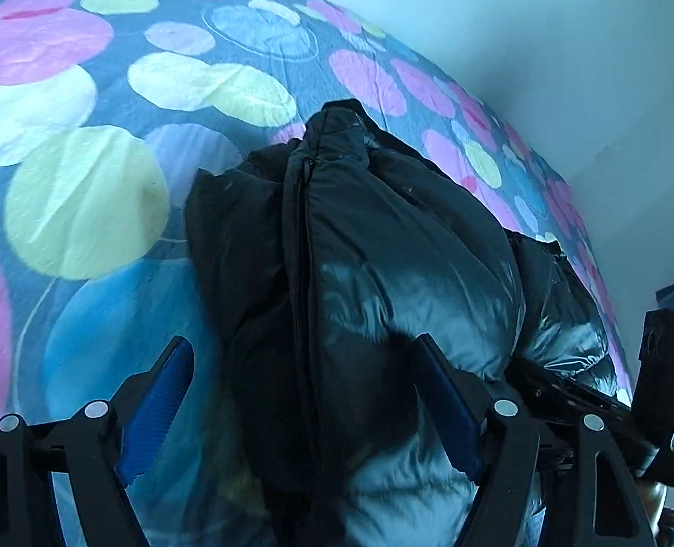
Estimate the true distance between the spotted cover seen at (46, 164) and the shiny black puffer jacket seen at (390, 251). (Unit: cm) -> About 18.9 cm.
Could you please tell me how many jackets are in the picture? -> There is one jacket.
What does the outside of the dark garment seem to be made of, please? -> Shiny, padded synthetic fabric
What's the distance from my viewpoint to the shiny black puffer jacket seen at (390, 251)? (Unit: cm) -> About 13.4 cm.
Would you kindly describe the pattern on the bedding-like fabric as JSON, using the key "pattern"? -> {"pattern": "multicoloured circles"}
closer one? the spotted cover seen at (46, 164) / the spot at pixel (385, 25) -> The spotted cover seen at (46, 164).
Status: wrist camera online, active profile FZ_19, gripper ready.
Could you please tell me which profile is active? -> The active profile is FZ_19.
